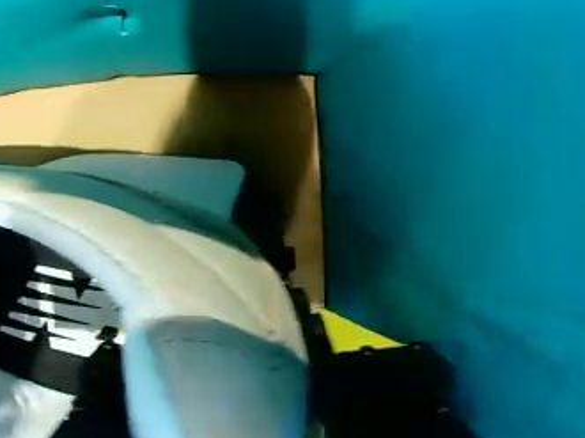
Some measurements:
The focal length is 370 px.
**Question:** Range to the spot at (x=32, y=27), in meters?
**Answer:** approx. 0.072 meters

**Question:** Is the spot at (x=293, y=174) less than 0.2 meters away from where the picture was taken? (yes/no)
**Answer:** yes

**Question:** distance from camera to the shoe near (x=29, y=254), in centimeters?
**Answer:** approx. 9.5 centimeters

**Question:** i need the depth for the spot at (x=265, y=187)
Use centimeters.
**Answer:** approx. 14.8 centimeters

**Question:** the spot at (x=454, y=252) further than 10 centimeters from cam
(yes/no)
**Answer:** no

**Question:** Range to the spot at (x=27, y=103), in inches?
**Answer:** approx. 4.7 inches

